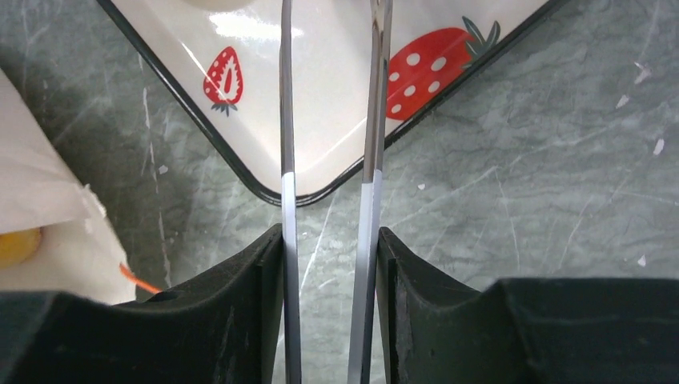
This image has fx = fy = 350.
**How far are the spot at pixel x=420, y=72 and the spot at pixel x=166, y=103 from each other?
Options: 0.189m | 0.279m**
0.189m

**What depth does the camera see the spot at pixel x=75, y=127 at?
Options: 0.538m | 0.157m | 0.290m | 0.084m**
0.290m

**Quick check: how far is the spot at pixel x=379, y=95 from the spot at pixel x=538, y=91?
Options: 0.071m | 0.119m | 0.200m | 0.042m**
0.119m

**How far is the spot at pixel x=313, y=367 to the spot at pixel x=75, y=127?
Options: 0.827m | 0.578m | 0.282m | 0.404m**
0.282m

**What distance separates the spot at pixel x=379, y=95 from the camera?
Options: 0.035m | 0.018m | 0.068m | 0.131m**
0.131m

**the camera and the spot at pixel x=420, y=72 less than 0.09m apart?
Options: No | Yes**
No

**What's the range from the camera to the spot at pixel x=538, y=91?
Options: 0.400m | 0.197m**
0.197m

